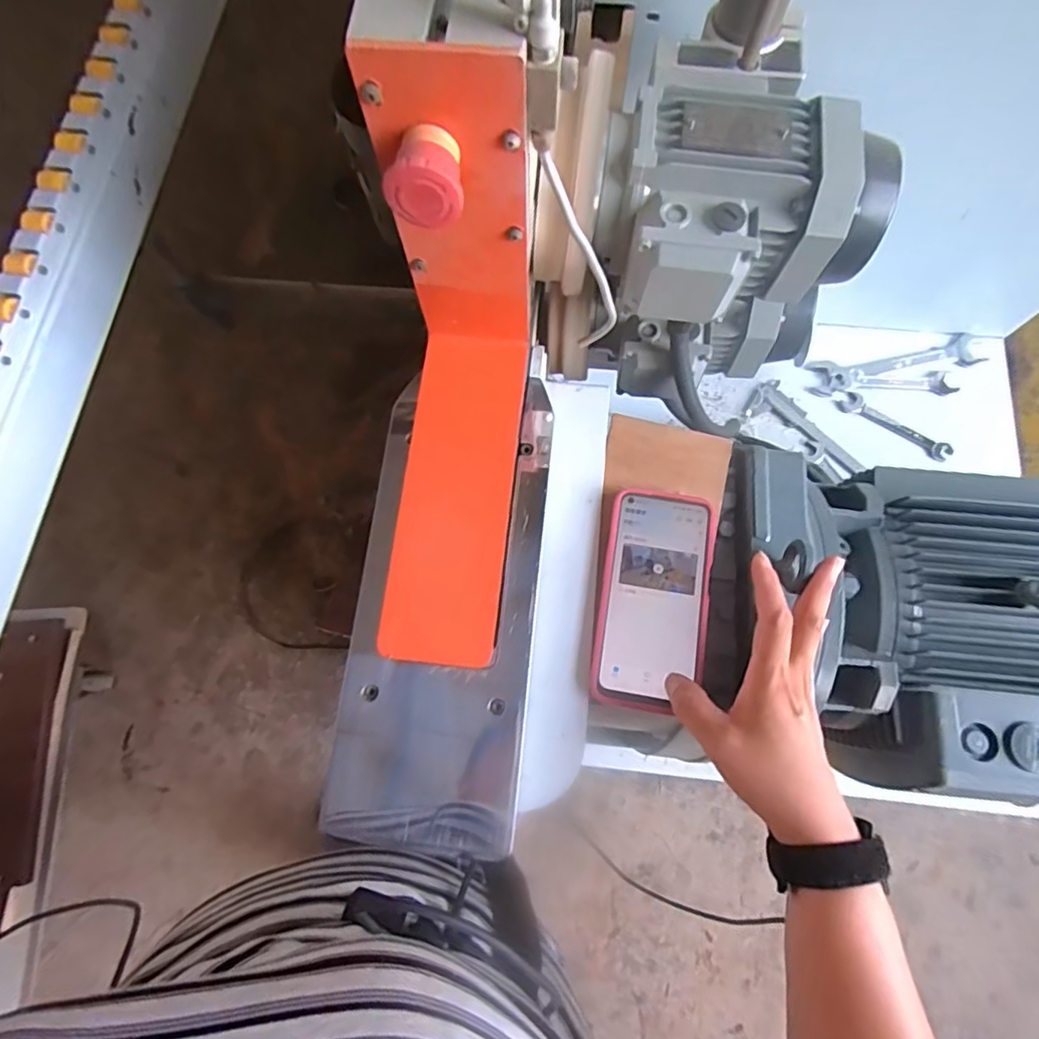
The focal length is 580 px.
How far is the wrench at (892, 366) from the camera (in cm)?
80.8
